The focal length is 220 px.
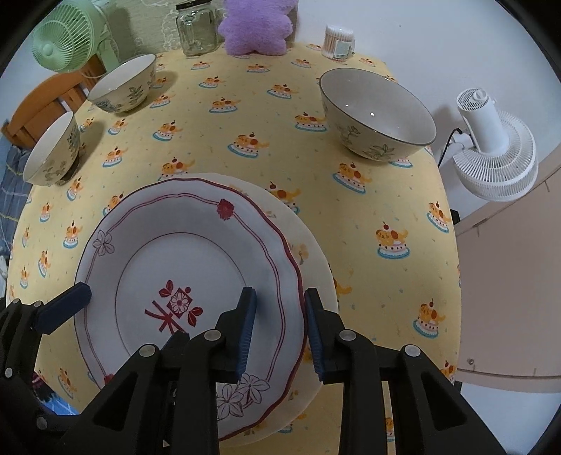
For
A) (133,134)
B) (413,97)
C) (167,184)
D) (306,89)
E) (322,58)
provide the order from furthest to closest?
1. (322,58)
2. (306,89)
3. (133,134)
4. (413,97)
5. (167,184)

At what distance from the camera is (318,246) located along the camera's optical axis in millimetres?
140

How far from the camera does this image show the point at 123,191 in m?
0.194

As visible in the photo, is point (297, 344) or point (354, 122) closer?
point (297, 344)

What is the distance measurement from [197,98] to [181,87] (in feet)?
0.200

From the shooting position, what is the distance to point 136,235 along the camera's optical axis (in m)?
0.139

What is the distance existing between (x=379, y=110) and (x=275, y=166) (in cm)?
14.3

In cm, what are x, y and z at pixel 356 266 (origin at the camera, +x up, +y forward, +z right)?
(-2.3, 17.7, 6.6)

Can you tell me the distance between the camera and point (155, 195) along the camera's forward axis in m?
0.135

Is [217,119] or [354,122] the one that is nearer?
[354,122]

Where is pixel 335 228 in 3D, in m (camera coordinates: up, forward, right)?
(0.010, 0.187, 0.050)

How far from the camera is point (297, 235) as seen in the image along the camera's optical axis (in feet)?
0.457

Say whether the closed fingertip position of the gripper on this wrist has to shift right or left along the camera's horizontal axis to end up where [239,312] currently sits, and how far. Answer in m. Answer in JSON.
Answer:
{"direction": "left", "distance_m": 0.020}

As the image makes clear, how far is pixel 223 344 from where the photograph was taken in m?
0.074

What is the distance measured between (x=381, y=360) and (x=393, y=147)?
0.157 meters

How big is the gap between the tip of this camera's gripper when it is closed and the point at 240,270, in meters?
0.033

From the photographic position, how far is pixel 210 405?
4.6 centimetres

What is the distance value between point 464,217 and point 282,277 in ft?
4.434

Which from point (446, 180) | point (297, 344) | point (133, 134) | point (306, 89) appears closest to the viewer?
point (297, 344)

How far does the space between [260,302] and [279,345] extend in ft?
0.096

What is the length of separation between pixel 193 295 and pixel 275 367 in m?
0.073

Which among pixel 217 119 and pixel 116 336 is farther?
pixel 217 119

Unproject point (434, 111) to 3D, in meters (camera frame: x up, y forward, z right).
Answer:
(0.382, 0.431, 0.463)

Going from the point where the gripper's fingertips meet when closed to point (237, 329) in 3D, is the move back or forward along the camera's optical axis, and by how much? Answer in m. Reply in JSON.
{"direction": "back", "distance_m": 0.045}

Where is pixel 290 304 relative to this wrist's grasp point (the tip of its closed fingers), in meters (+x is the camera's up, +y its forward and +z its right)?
(0.000, -0.013, 0.005)

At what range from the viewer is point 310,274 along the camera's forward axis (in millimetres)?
131

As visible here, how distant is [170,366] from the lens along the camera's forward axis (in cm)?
6.3
